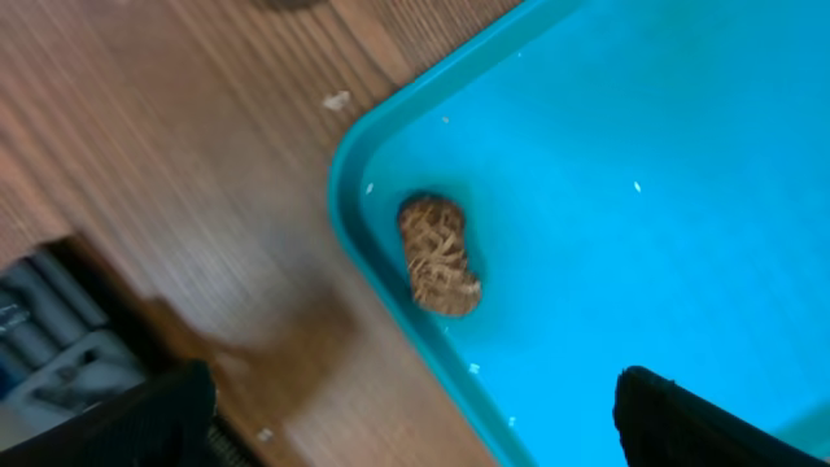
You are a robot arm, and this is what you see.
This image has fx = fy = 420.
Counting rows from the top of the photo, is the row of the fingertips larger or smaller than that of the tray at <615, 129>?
larger
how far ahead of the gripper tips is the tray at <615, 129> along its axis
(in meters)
roughly 0.156 m
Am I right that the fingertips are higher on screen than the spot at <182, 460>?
yes
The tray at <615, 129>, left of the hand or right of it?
right
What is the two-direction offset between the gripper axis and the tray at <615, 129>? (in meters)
0.107 m right, 0.024 m up
